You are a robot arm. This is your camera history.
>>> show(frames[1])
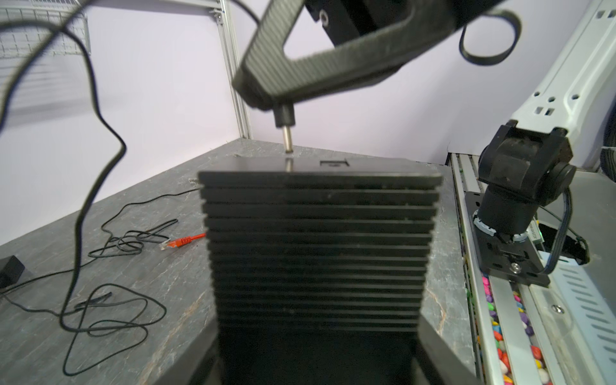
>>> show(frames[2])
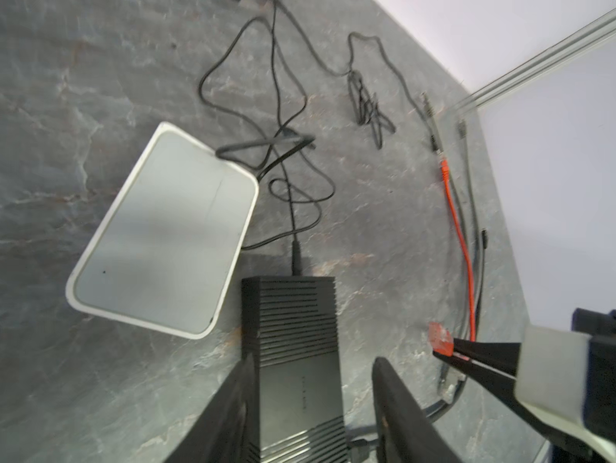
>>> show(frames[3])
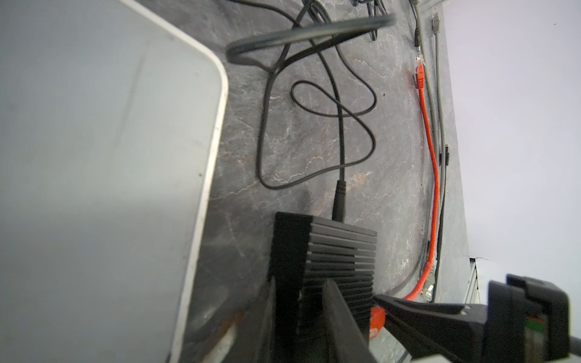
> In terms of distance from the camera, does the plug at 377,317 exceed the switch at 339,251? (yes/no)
Yes
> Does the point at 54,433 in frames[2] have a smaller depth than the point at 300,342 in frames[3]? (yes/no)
No
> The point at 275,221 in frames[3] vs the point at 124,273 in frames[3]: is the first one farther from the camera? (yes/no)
Yes
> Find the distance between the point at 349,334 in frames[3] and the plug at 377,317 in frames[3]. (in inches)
4 inches
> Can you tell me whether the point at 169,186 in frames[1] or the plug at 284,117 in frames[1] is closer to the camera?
The plug at 284,117 in frames[1]
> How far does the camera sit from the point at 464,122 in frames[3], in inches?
22 inches
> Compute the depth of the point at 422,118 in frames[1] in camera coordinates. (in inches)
24 inches
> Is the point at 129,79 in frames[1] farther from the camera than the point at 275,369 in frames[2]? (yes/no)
Yes
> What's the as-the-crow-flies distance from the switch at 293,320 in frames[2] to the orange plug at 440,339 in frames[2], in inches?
4 inches
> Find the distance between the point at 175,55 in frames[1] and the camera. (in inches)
24 inches
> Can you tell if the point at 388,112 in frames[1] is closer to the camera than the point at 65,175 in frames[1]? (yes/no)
No
